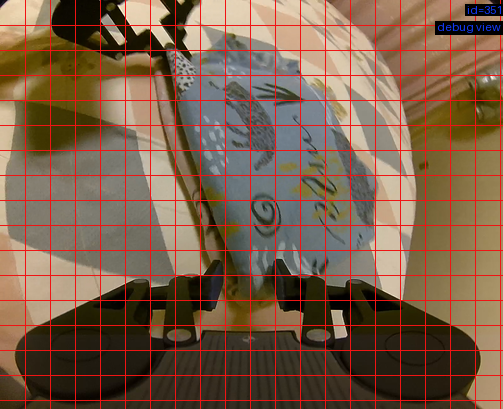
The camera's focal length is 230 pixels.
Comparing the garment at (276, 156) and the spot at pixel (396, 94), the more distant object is the spot at pixel (396, 94).
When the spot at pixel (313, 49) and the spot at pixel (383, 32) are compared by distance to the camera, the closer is the spot at pixel (313, 49).
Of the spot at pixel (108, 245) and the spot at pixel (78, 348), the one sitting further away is the spot at pixel (108, 245).
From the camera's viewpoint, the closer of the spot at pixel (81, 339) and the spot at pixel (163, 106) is the spot at pixel (81, 339).
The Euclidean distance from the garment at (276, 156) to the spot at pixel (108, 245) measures 15.8 centimeters.
